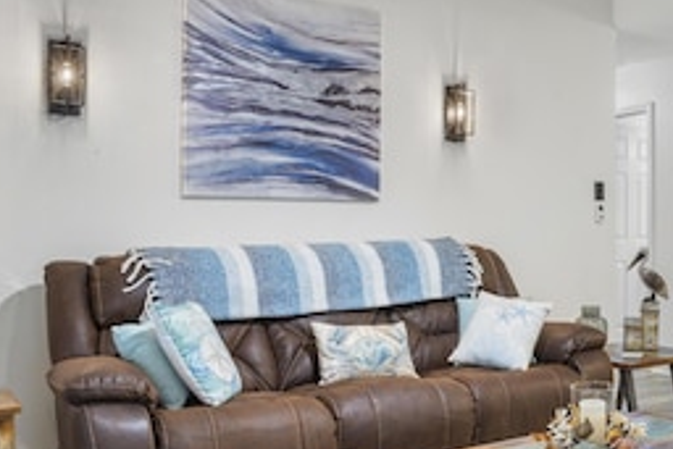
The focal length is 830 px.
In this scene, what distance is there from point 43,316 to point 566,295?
2.78 m

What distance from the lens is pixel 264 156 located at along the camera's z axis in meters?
4.12

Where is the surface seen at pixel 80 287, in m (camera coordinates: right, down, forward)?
(-0.95, 0.25, 3.53)

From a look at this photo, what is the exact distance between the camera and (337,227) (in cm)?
427

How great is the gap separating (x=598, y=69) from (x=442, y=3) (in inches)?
46.1

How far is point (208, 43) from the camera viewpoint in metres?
4.03

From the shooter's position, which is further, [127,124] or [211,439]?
[127,124]

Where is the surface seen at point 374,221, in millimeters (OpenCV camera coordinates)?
(216, -13, 4359)

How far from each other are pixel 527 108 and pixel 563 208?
0.64m

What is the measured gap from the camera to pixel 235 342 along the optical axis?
3601 mm

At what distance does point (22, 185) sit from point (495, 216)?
91.5 inches

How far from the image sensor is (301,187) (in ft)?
13.7

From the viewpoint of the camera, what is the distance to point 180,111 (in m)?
4.00

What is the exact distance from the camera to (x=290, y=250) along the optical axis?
3842 mm

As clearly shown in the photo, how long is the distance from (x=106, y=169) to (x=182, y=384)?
116 cm

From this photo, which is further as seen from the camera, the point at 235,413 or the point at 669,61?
the point at 669,61

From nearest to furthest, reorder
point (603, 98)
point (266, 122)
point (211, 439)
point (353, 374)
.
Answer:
point (211, 439) < point (353, 374) < point (266, 122) < point (603, 98)

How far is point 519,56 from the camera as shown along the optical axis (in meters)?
4.76

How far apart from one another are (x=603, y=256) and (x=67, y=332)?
3079 millimetres

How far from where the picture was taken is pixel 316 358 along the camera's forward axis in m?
3.64

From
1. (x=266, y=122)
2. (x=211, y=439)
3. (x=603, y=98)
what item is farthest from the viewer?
(x=603, y=98)

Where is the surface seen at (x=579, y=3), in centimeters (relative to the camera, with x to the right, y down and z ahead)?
(150, -137, 498)

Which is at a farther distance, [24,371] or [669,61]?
[669,61]
